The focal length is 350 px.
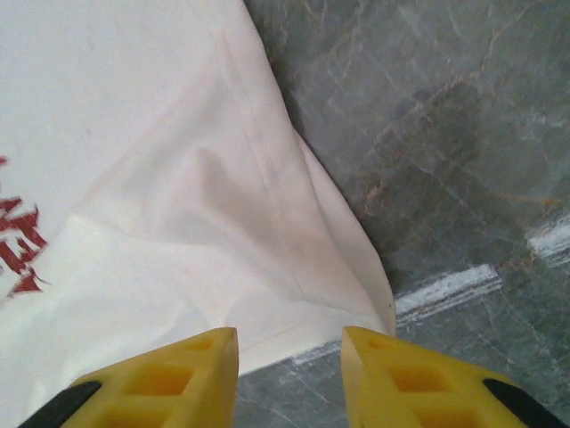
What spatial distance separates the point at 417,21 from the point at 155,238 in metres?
0.150

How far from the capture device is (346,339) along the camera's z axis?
0.086m

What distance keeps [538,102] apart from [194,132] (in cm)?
13.1

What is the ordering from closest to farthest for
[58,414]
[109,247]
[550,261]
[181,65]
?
[58,414] → [550,261] → [181,65] → [109,247]

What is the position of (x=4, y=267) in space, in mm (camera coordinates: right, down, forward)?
(-195, 39, 236)

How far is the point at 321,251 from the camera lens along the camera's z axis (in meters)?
0.144

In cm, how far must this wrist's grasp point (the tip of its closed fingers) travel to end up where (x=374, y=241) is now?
6.3

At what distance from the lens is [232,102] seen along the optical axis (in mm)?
147

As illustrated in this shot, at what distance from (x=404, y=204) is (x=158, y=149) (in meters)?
0.115

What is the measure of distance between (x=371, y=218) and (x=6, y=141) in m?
0.216

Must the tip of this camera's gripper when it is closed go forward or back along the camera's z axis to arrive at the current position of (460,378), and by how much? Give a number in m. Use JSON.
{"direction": "back", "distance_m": 0.030}

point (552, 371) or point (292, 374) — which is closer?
point (552, 371)

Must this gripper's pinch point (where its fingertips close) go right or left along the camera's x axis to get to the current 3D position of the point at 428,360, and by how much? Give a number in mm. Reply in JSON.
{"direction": "right", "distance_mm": 28}

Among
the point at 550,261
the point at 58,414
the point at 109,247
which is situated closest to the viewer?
the point at 58,414

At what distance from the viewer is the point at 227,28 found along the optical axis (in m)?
0.140

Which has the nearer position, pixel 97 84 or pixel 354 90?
pixel 354 90

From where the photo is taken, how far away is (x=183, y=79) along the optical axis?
0.501 feet

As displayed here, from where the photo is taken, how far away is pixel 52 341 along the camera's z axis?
0.778ft

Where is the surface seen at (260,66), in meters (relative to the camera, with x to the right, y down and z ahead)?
(-0.011, -0.058, 0.139)

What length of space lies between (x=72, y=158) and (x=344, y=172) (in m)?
0.149

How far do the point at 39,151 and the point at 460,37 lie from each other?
0.217 m

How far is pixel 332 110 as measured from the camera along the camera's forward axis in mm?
134

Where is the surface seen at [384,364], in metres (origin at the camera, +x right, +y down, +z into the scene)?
(0.019, 0.031, 0.069)

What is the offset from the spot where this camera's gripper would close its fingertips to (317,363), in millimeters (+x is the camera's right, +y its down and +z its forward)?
(13, 36, 70)

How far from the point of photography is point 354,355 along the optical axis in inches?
3.05

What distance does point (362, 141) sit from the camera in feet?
0.435

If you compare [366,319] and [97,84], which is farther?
[97,84]
